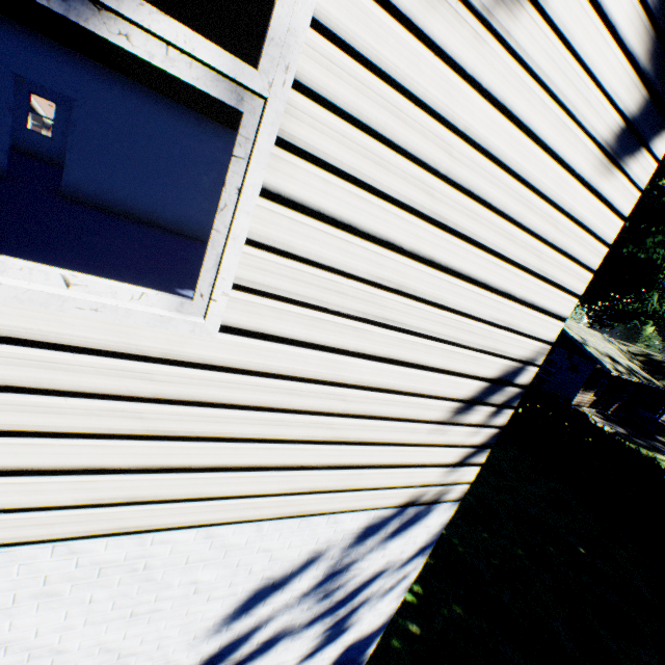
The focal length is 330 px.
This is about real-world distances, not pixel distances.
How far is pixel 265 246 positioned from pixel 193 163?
10.0 m

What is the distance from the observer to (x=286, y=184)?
1.13m

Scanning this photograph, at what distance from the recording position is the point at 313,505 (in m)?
1.86

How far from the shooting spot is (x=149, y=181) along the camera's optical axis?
29.9 feet

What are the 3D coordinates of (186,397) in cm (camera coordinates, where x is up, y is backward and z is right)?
(-25, -129, -57)

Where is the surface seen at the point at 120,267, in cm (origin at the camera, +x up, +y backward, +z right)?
(93, -479, -306)

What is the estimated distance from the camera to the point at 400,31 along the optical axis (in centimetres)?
109

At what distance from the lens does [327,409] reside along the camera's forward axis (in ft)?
5.31

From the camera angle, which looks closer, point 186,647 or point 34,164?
point 186,647

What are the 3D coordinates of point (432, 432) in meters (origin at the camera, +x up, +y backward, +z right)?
(-0.62, -2.04, 0.62)

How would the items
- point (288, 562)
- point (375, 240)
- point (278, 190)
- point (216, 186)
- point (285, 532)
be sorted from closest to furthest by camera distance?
point (278, 190) → point (375, 240) → point (285, 532) → point (288, 562) → point (216, 186)

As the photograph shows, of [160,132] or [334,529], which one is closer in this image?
[334,529]

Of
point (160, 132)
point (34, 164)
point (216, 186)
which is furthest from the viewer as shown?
point (34, 164)

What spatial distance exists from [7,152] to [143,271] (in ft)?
21.5

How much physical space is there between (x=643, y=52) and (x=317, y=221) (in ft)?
5.81

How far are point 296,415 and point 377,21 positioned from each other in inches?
58.7

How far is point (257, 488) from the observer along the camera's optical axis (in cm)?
163

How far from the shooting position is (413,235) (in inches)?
55.9

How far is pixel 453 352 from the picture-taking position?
1.83 metres

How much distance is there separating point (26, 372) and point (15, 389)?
0.07 meters

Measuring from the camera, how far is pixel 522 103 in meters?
1.38

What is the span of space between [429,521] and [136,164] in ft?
34.5

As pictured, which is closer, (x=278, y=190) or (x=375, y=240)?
(x=278, y=190)
